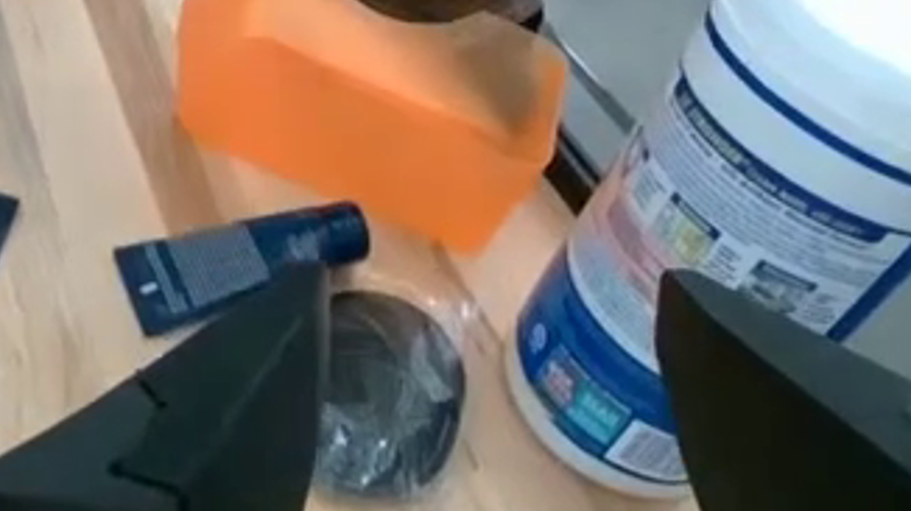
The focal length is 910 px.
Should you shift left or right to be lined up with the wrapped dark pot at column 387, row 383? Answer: Left.
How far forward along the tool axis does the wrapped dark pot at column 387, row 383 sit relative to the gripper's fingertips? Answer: Roughly 21.4 centimeters.
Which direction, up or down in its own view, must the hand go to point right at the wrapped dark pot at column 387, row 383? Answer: Down.
